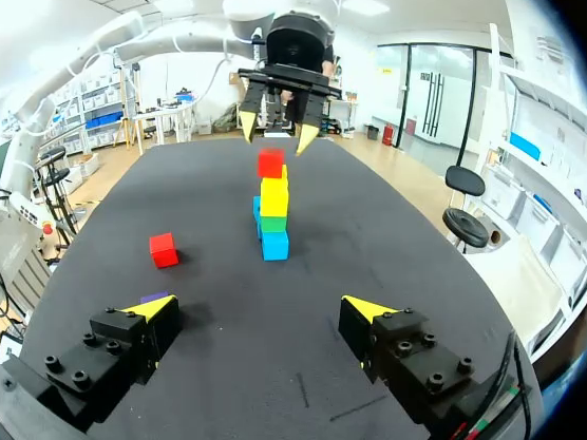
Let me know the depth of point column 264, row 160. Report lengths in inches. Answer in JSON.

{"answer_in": 10.3}

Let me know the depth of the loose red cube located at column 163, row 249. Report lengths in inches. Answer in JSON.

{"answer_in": 9.0}

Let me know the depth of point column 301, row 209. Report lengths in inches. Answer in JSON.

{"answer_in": 15.3}

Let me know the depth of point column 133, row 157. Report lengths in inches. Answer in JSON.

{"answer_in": 104.4}

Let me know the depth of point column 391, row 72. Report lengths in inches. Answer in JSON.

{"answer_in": 142.8}

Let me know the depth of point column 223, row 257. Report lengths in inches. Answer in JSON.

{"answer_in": 10.8}

